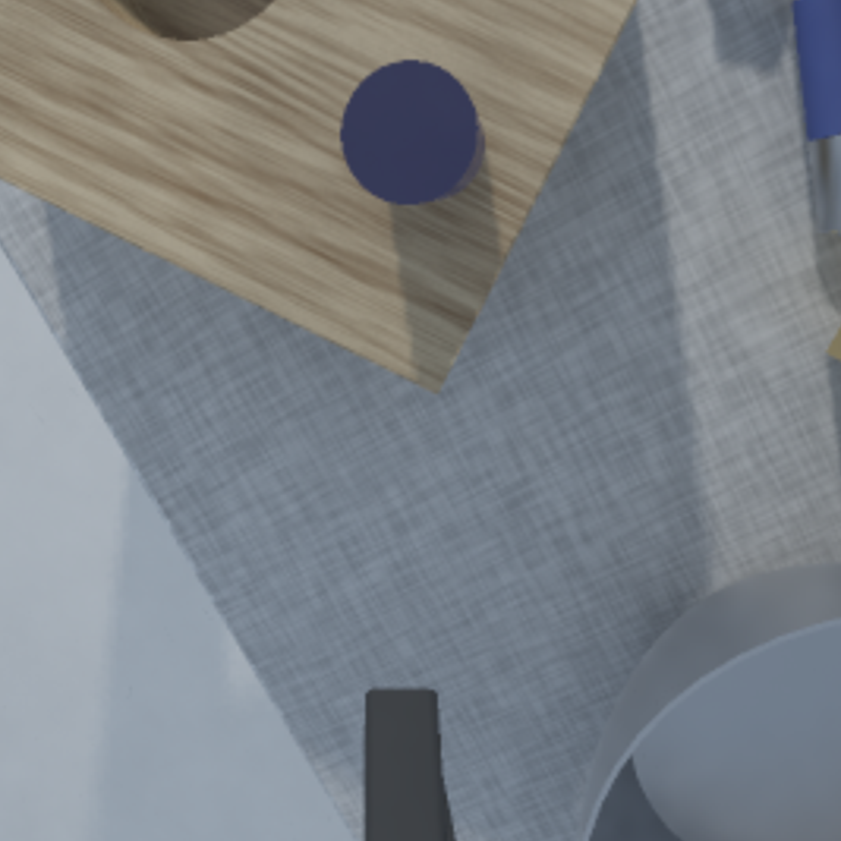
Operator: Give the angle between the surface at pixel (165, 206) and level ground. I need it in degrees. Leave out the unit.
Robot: 0
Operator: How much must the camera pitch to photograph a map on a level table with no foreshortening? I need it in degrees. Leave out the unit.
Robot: 13
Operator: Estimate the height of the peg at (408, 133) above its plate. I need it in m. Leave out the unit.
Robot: 0.039
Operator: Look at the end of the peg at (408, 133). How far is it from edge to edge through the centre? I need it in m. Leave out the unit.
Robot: 0.015
